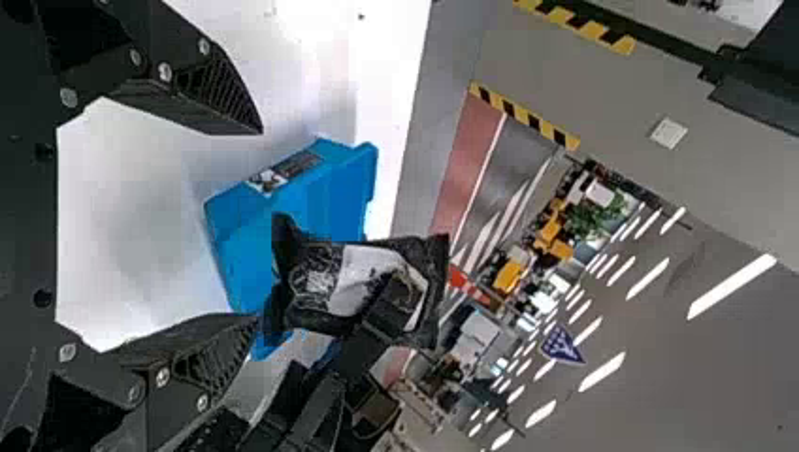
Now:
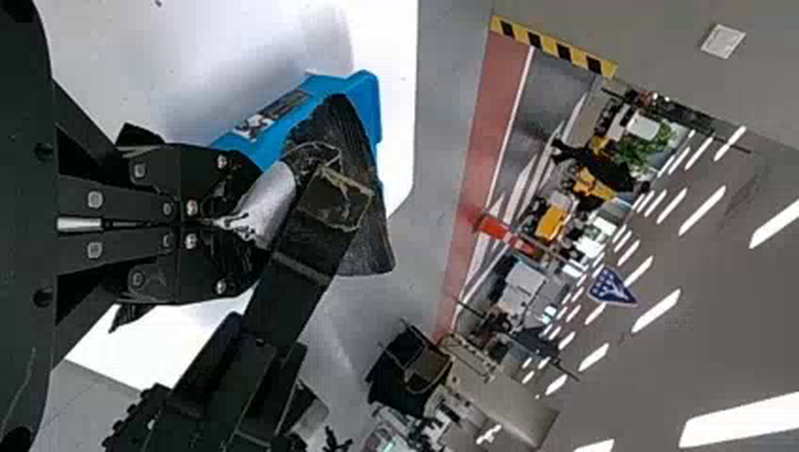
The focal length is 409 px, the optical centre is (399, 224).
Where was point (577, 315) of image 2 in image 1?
[527, 369]
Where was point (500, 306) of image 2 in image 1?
[453, 354]
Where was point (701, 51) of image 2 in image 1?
[651, 140]
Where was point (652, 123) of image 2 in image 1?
[608, 191]
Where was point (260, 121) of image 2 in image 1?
[273, 177]
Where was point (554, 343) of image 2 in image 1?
[503, 396]
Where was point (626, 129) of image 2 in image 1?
[585, 194]
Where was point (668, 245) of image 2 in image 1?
[616, 308]
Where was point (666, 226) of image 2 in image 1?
[615, 290]
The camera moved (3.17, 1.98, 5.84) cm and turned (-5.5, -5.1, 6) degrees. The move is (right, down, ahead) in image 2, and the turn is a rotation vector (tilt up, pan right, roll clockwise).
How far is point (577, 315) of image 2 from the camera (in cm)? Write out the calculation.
Match in image 1: (527, 369)
Lens distortion: small
Without the rotation = (527, 369) rotated by (5.5, 5.1, -6) degrees = (577, 314)
Shift in y = 314 - 315 = -1 px, too small to triangulate
Estimated depth ~ 746.7 cm
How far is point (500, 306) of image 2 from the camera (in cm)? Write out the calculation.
Match in image 1: (453, 354)
Lens distortion: small
Without the rotation = (453, 354) rotated by (5.5, 5.1, -6) degrees = (500, 306)
Shift in x = 500 - 500 = 0 px, too small to triangulate
Estimated depth ~ 805.4 cm
